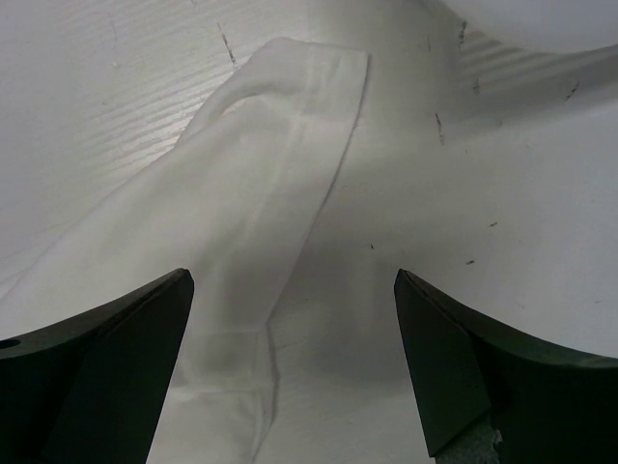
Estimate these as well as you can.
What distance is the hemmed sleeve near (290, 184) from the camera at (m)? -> About 0.18m.
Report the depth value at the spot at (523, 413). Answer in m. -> About 0.06m.
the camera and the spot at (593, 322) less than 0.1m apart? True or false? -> False.
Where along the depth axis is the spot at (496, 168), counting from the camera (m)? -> About 0.18m.
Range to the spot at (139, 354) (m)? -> About 0.10m.
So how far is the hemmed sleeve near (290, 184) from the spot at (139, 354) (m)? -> About 0.10m.
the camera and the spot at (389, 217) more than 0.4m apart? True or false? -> False.
